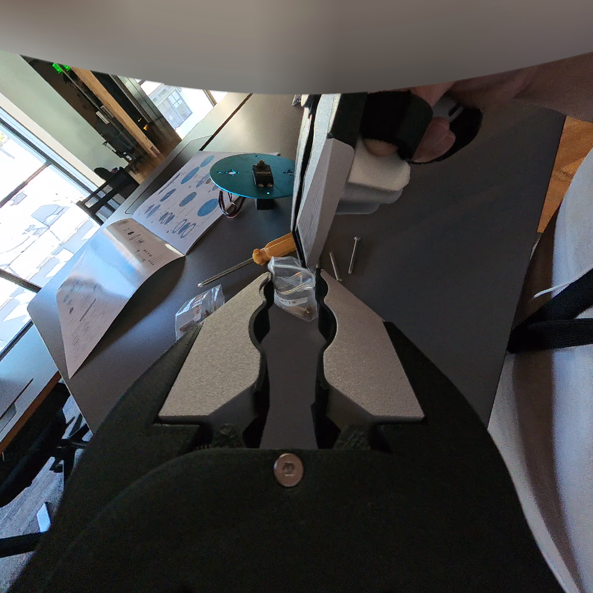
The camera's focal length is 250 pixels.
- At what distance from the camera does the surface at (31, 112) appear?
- 238.8 centimetres.
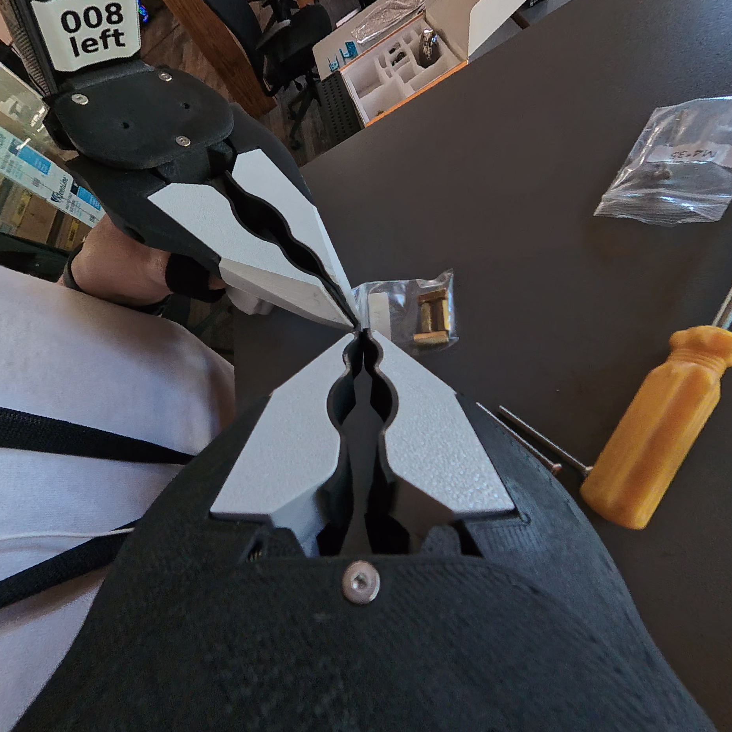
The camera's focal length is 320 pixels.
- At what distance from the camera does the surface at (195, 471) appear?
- 7.3 centimetres.
